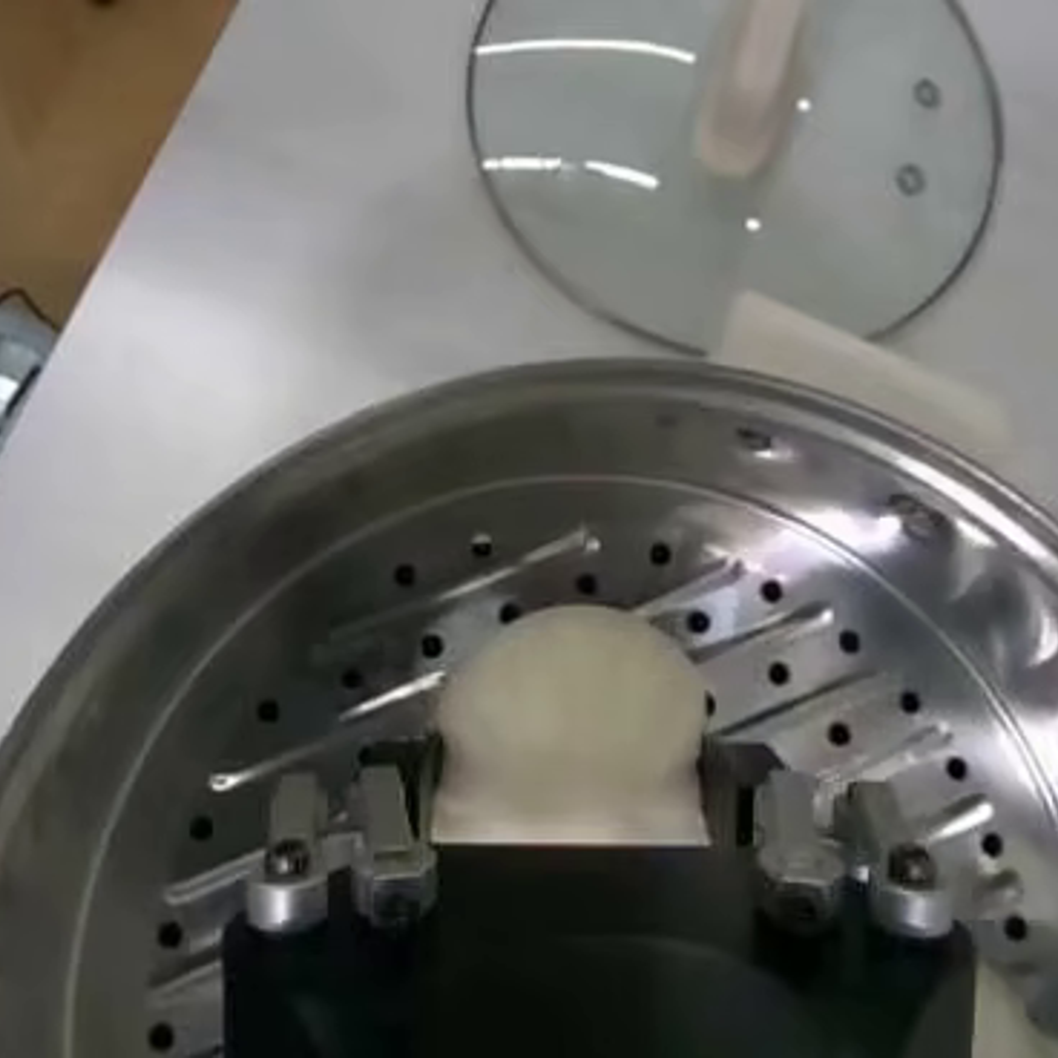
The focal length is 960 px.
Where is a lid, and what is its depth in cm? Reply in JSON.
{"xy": [731, 145], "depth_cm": 45.1}
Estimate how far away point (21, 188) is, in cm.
131.0
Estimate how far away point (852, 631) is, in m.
0.283
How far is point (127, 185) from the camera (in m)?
1.316
